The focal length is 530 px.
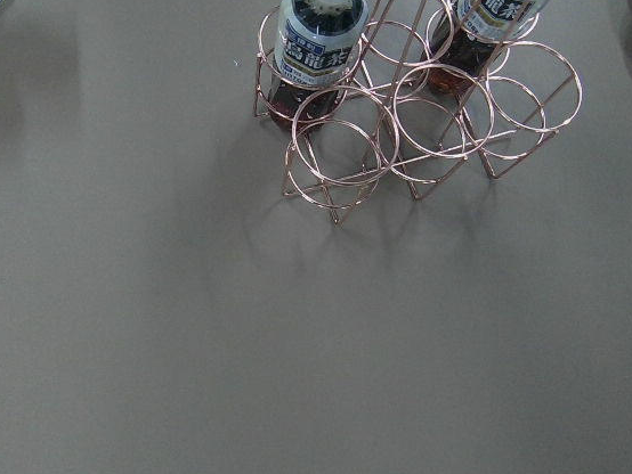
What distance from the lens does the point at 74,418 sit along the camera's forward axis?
0.437 metres

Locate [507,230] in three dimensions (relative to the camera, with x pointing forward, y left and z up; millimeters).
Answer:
(546, -194, 6)

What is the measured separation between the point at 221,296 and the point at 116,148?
0.177 meters

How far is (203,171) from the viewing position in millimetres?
515

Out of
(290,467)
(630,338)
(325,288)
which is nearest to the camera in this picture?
(290,467)

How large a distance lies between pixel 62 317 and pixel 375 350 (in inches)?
11.11

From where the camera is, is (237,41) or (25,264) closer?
(25,264)

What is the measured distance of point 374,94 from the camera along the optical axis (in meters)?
0.560

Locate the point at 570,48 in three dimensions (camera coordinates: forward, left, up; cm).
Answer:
(62.2, -29.3, 21.8)

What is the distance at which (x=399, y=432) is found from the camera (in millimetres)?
475

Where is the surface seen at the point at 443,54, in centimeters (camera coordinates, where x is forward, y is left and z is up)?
(45.9, -10.8, 15.6)

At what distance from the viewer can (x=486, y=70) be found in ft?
1.685

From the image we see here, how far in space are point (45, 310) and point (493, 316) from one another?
16.29 inches

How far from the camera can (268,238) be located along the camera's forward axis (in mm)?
506

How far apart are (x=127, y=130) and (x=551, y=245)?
0.441 m

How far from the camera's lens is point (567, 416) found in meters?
0.502

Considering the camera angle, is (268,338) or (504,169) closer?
(268,338)

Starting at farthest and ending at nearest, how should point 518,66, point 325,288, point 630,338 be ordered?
point 518,66, point 630,338, point 325,288

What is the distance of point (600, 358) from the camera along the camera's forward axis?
52.3cm

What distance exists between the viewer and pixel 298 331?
486 millimetres

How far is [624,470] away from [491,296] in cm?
19.7

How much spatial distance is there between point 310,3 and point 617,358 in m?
0.438
